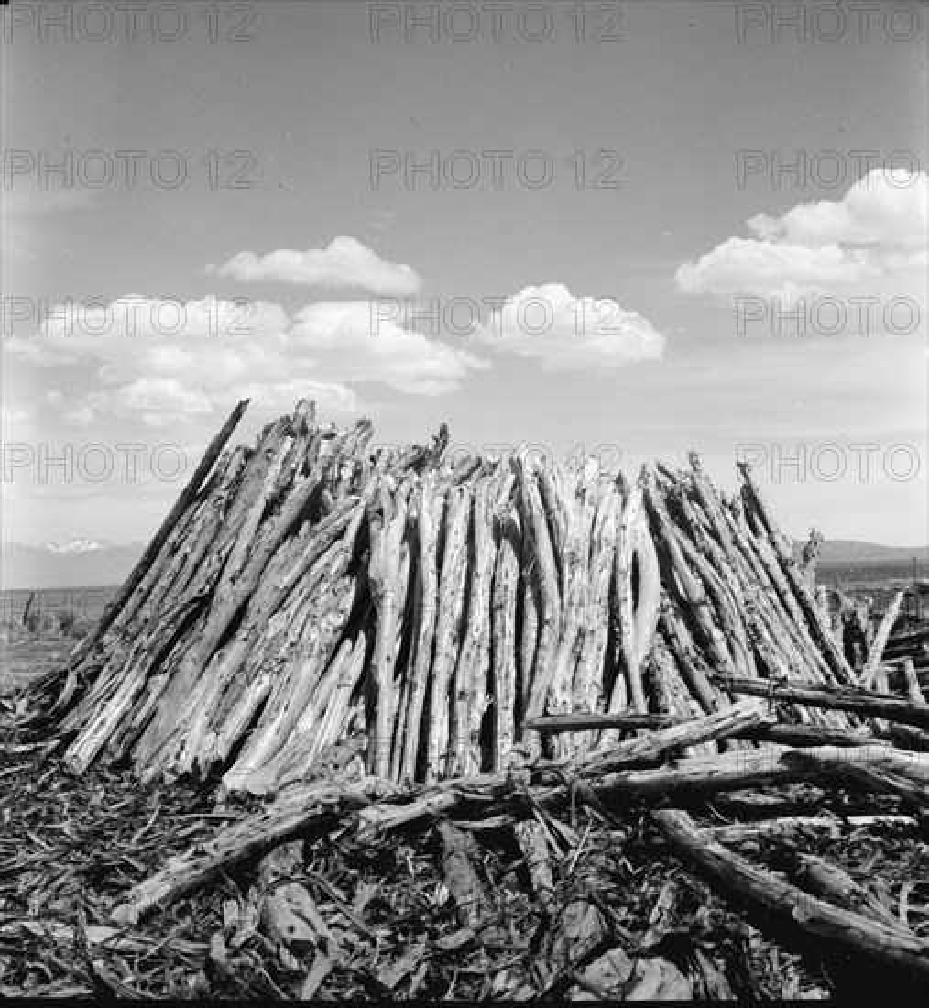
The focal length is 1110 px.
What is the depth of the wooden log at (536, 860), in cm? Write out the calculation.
Opposite edges: (522, 820), (552, 908)
Real size ≈ 38.4 cm
Apparent size = sqrt((552 - 522)^2 + (908 - 820)^2) = 93 px
Distance = focal length * real size / apparent size = 1110 * 38.4 / 93 = 458.3 cm
